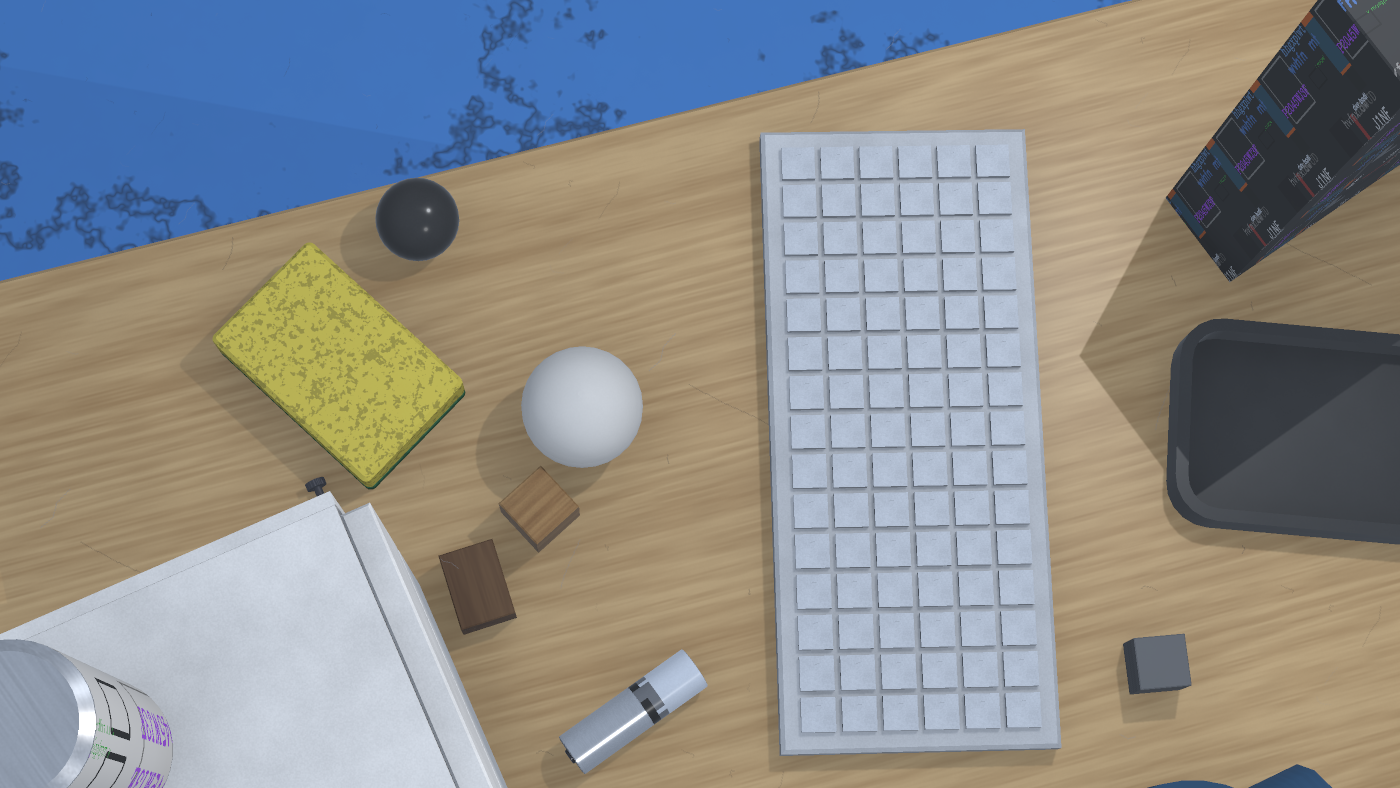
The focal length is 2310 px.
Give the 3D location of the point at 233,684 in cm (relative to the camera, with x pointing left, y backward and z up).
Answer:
(16.9, -83.6, -10.5)

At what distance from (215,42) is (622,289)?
0.99 meters

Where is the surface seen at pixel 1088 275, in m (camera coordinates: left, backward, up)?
(-0.190, -1.130, 0.058)

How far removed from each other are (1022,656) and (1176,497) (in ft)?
0.36

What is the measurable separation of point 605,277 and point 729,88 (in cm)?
91.1

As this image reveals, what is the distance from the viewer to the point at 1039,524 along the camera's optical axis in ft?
3.57

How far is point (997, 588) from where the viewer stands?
3.543ft

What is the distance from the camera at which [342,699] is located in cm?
83.7

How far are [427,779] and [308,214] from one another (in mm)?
380

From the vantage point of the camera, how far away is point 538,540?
41.92 inches

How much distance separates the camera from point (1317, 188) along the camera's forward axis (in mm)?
987

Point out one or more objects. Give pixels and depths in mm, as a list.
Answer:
- keyboard (906, 444): 1093 mm

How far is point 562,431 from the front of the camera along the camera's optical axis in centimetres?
105.2

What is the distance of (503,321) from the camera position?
111.4 centimetres

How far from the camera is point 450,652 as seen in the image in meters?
1.08

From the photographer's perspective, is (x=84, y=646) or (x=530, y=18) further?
(x=530, y=18)
